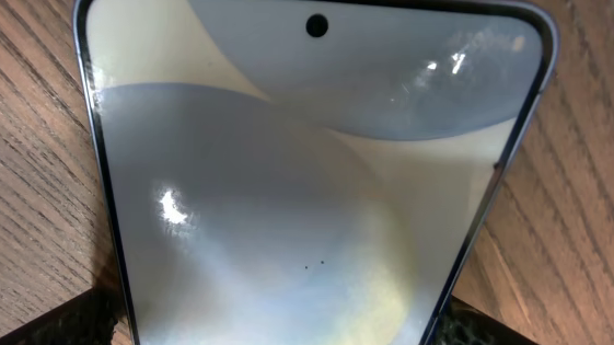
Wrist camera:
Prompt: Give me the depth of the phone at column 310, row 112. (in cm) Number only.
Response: 6.3

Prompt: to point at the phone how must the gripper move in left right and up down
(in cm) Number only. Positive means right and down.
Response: (+0.8, -5.6)

